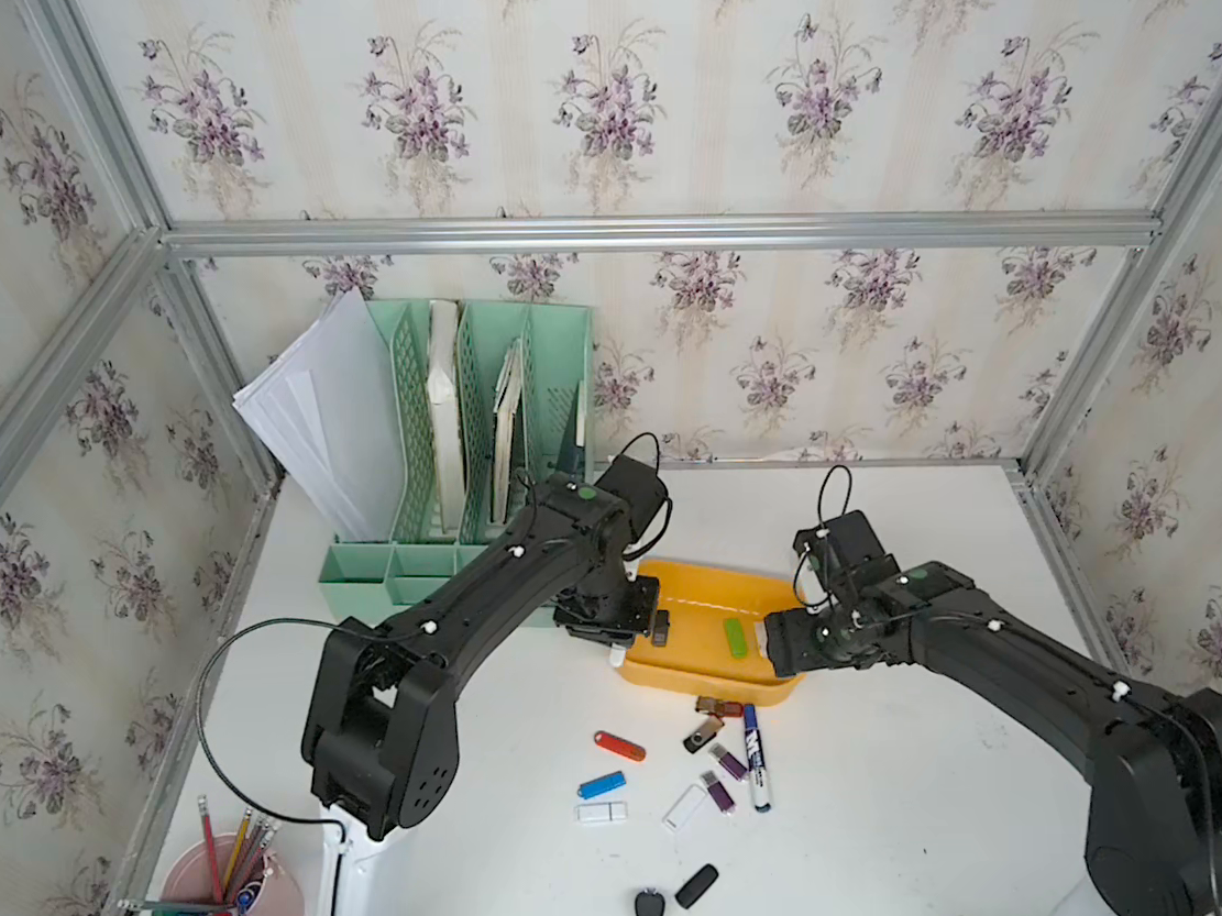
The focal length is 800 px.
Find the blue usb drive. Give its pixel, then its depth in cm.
(613, 783), 90.7 cm
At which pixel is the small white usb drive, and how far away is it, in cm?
(586, 813), 88.4 cm
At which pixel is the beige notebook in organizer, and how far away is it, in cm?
(508, 389), 102.3 cm
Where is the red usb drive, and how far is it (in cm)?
(615, 743), 95.2 cm
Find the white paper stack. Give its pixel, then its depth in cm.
(331, 403), 96.0 cm
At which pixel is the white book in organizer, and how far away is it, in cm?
(443, 386), 94.3 cm
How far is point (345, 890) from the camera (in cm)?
58.3
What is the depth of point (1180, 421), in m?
0.983
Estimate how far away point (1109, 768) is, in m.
0.461
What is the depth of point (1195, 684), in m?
0.956
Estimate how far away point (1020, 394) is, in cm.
119.4
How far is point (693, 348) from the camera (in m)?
1.130
